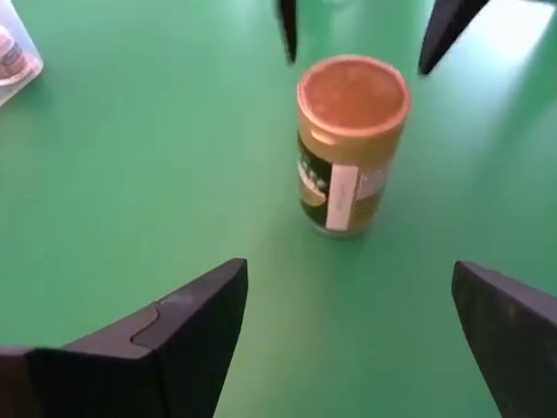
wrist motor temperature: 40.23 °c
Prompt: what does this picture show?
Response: a small jar with an orange-brown lid stands on a green surface, with dark gripper fingers around the edges of the view.

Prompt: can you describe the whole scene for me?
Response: a small jar with an orange-brown top and a dark and gold label is standing on a smooth green surface. dark gripper fingers reach in from the bottom corners, and two more dark tips poke in at the top. part of a pale item with something reddish-brown on it is cut off at the top left.

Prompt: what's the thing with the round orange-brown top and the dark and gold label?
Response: it's a small jar with a lid.

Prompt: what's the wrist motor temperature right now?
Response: 40.23 °c

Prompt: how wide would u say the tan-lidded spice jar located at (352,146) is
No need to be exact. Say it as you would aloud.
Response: two inches

